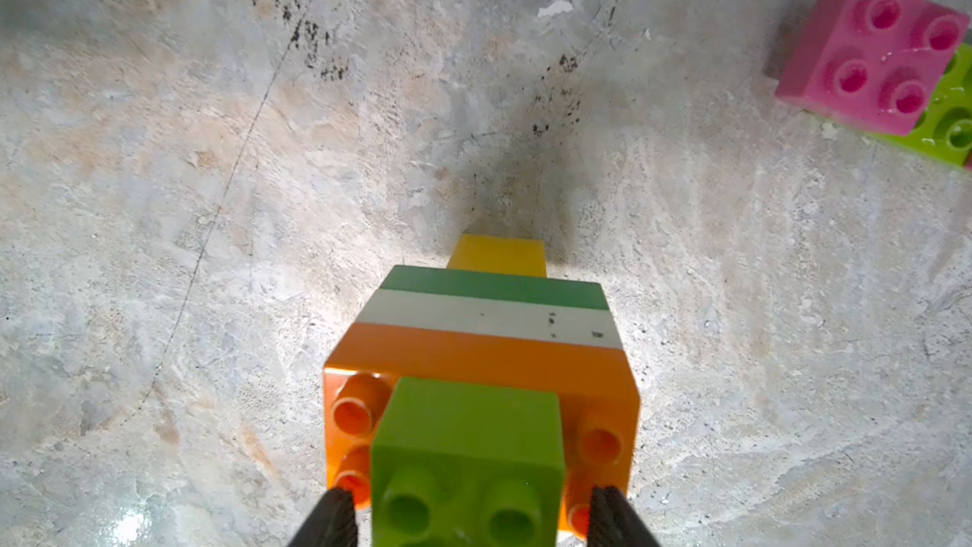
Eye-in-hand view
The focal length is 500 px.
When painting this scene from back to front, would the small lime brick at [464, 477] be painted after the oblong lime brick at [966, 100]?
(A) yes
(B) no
A
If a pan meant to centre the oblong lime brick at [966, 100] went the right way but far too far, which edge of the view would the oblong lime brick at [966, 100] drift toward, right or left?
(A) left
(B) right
A
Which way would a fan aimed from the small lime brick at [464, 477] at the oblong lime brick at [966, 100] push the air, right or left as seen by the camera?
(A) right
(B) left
A
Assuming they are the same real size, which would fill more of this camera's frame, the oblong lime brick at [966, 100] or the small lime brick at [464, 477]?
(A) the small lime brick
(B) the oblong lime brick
A
